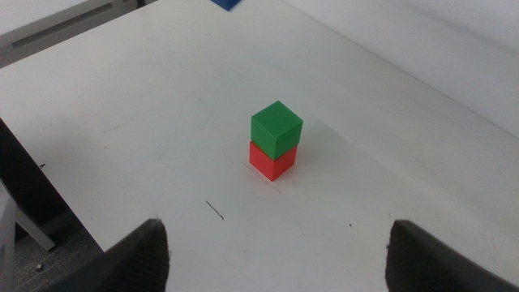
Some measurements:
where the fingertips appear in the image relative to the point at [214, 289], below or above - above
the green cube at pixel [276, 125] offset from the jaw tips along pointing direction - 0.355 meters
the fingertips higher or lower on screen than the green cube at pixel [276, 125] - lower
